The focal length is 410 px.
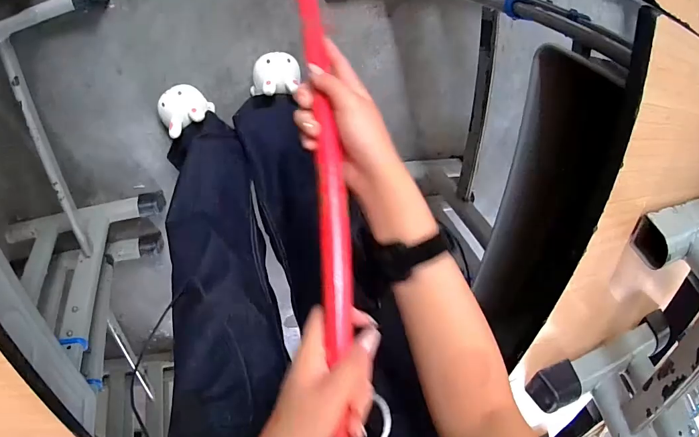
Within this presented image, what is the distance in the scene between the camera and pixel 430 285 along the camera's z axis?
1.058ft

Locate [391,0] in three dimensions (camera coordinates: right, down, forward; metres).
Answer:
(0.129, -0.495, 0.861)

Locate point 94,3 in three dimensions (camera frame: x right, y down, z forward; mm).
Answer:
(-454, -443, 615)

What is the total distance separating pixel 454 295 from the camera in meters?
0.316

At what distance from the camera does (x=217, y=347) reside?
0.482 metres

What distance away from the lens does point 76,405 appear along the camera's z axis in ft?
1.274

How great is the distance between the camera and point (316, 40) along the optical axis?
37.6 centimetres

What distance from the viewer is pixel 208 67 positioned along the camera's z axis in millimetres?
818

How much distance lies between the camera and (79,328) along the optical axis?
1.958ft

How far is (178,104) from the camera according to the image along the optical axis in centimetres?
77.8

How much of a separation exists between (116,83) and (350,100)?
0.668 metres

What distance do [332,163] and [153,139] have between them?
682 millimetres

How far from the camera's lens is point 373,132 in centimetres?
32.7

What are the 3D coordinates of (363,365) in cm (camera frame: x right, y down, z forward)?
(1.3, 10.3, 28.4)
